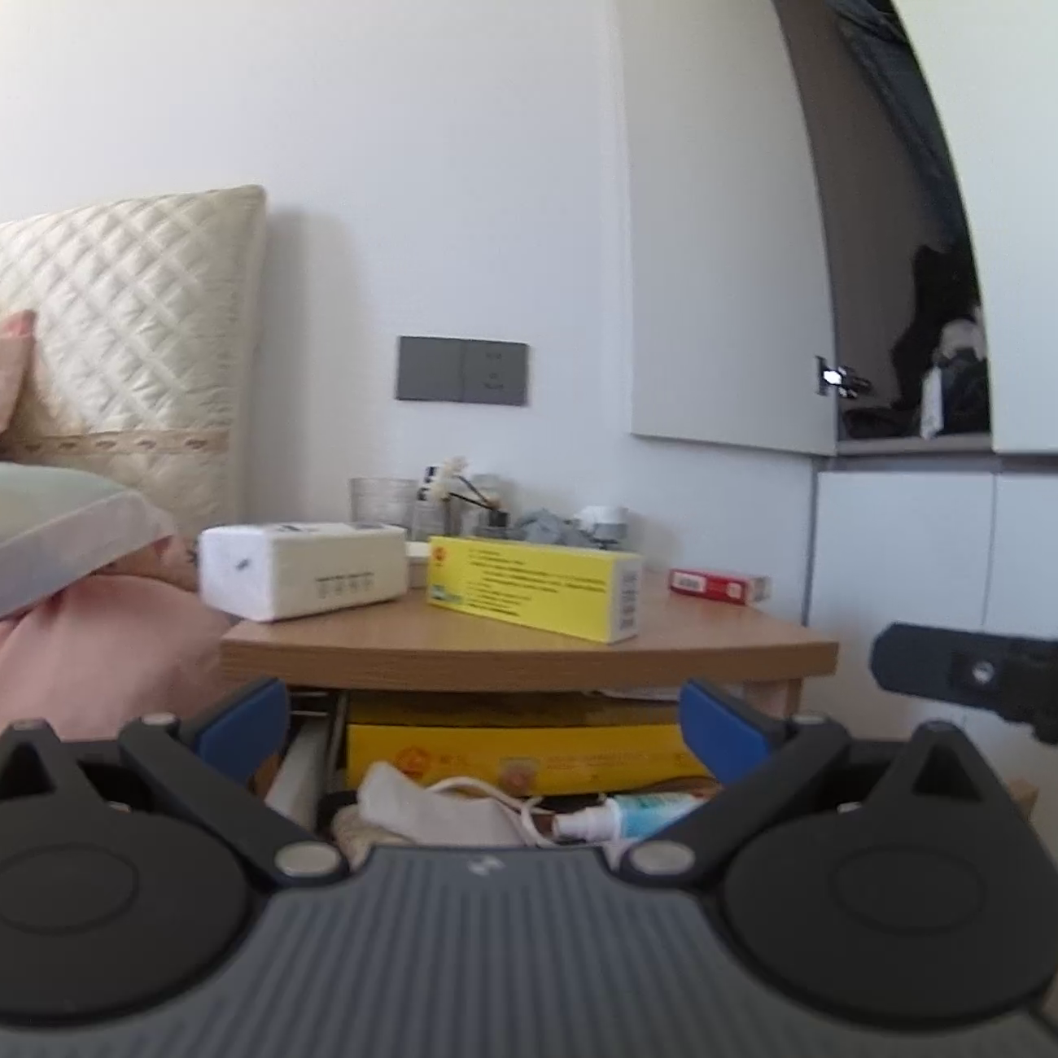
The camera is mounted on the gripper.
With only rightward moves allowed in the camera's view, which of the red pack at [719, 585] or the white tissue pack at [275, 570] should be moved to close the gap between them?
the white tissue pack

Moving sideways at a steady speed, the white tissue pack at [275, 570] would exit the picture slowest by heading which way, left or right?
right

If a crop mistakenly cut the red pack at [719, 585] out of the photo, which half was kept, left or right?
left

